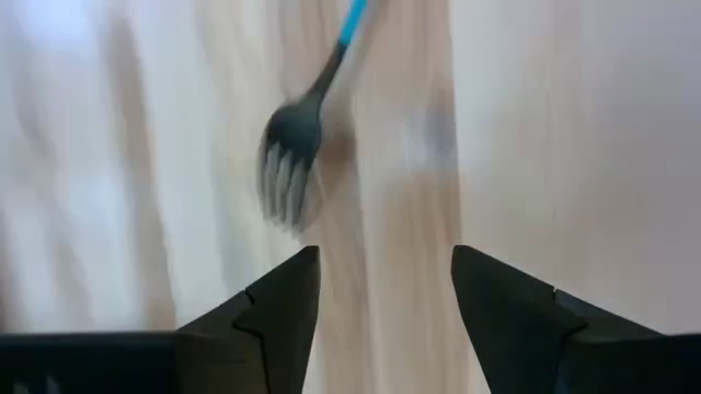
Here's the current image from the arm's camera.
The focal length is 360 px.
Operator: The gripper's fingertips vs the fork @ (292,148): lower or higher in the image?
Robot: lower
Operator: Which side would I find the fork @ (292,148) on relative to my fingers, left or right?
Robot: left
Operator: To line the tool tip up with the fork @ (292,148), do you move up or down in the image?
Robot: up
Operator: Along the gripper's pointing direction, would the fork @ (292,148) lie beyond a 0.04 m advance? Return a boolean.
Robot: true
